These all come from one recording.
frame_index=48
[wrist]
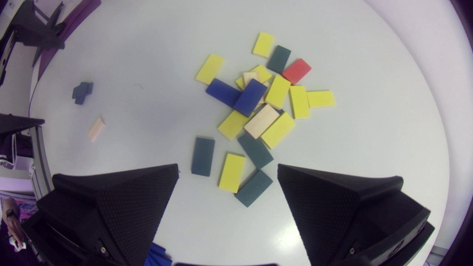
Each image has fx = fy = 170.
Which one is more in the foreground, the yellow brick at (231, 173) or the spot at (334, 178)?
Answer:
Of the two, the yellow brick at (231, 173) and the spot at (334, 178), the one nearest the camera is the spot at (334, 178).
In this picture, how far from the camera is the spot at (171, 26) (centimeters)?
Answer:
Along the camera's viewing axis, the spot at (171, 26) is 23.3 cm out.
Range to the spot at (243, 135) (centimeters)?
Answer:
The z-distance from the camera to the spot at (243, 135) is 18.8 cm.
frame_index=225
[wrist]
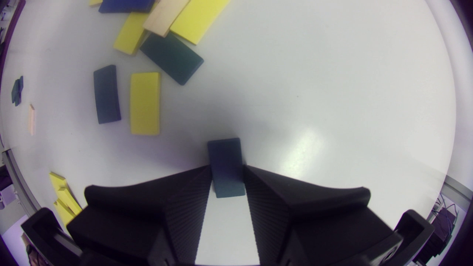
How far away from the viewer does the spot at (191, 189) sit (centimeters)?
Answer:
By my estimate, the spot at (191, 189) is 8.0 cm from the camera.
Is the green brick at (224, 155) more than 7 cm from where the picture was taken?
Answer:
yes
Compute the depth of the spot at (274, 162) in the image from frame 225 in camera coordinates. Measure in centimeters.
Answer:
Seen from the camera, the spot at (274, 162) in the image from frame 225 lies at a depth of 11.5 cm.
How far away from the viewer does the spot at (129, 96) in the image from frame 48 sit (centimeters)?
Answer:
In camera coordinates, the spot at (129, 96) in the image from frame 48 has a depth of 21.1 cm.
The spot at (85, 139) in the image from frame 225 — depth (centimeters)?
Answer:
The distance from the camera to the spot at (85, 139) in the image from frame 225 comes out to 10.9 cm.
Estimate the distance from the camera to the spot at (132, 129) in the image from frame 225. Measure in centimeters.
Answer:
From the lens, the spot at (132, 129) in the image from frame 225 is about 10.4 cm away.
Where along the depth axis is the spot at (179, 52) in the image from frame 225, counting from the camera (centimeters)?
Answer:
The spot at (179, 52) in the image from frame 225 is at a depth of 9.6 cm.
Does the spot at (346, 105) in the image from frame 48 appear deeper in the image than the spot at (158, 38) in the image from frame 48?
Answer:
no
